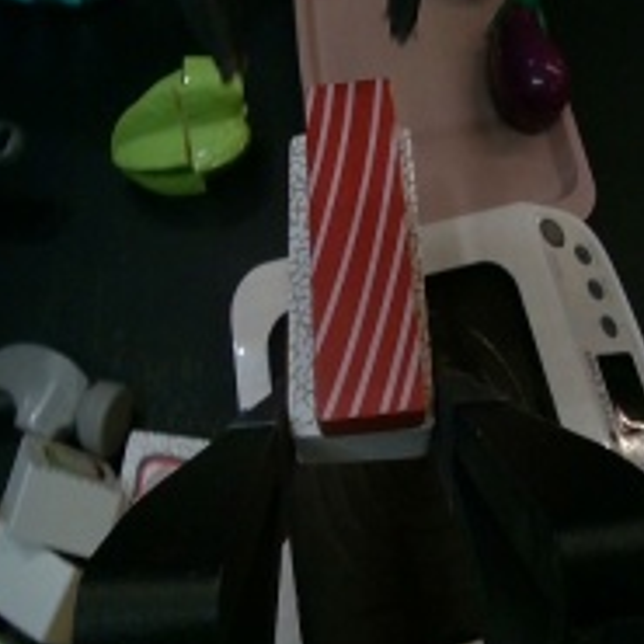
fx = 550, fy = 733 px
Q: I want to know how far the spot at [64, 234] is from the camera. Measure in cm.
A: I'd estimate 29.7 cm.
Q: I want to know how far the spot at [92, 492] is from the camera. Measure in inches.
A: 8.2 in from the camera.
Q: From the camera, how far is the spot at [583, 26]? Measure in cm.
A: Maybe 32.9 cm.
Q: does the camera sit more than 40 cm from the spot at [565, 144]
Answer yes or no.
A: No
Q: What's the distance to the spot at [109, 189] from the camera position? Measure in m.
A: I'd estimate 0.306 m.
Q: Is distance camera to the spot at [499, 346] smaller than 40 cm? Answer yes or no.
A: Yes
